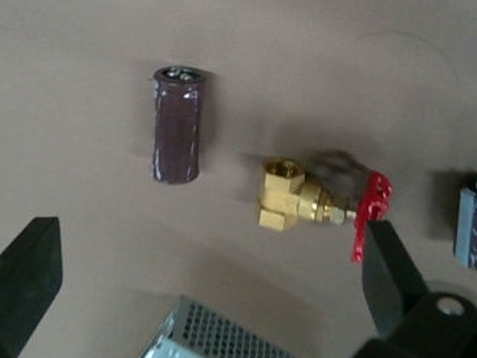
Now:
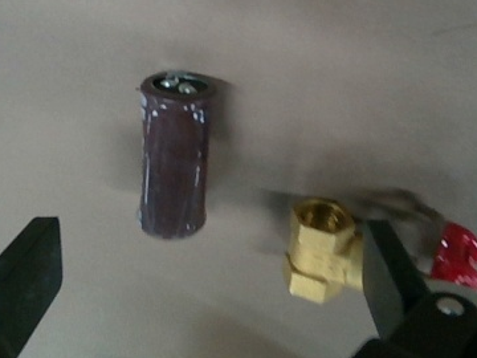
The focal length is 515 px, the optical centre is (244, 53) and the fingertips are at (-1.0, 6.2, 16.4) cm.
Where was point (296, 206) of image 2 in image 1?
[263, 162]
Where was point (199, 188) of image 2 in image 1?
[193, 148]
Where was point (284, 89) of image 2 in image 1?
[254, 77]
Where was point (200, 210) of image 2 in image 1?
[195, 167]
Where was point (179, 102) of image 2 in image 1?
[180, 85]
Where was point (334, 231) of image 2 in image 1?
[290, 177]
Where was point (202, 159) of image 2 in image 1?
[196, 131]
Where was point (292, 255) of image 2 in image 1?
[260, 196]
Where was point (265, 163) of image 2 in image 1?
[241, 131]
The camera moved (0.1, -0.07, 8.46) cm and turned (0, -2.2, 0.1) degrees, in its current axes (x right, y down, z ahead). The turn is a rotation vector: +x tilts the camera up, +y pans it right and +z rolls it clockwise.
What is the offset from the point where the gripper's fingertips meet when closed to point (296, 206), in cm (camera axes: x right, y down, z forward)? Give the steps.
Same point in image 1: (263, 162)
Lens distortion: small
With the camera's turn undone = (263, 162) rotated by (0, 2.2, -0.1) degrees = (283, 162)
Shift in y = 162 - 206 = -44 px
Pixels from centre = 162 - 53 = 109 px
Depth = (focal length * move down - pixels from centre * move ahead) / shift = (515 * (-0.07) - 109 * 8.46) / (-44) = (-36.05 - 922.14) / (-44) = -958.19 / (-44) = 21.8 cm
Right of the camera = (x - centre x) * depth / focal length = (296 - 244) * 21.8 / 515 = 2.2 cm
Down from the camera = (y - centre y) * depth / focal length = (206 - 53) * 21.8 / 515 = 6.5 cm
Offset = (right, down, depth) - fingertips = (2.2, 6.5, 21.8) - (-1.0, 6.2, 16.4) = (3.2, 0.3, 5.4) cm
If I closed now, would that point be between the fingertips? no
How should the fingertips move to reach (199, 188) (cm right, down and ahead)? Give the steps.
Same point in image 1: (193, 148)
Lens distortion: small
With the camera's turn undone = (193, 148) rotated by (0, 2.2, -0.1) degrees = (213, 148)
Shift in y = 148 - 188 = -40 px
Pixels from centre = 148 - 53 = 95 px
Depth = (focal length * move down - pixels from centre * move ahead) / shift = (515 * (-0.07) - 95 * 8.46) / (-40) = (-36.05 - 803.7) / (-40) = -839.75 / (-40) = 21.0 cm
Right of the camera = (x - centre x) * depth / focal length = (199 - 244) * 21.0 / 515 = -1.8 cm
Down from the camera = (y - centre y) * depth / focal length = (188 - 53) * 21.0 / 515 = 5.5 cm
Offset = (right, down, depth) - fingertips = (-1.8, 5.5, 21.0) - (-1.0, 6.2, 16.4) = (-0.8, -0.7, 4.6) cm
If I closed now, would that point be between the fingertips? no
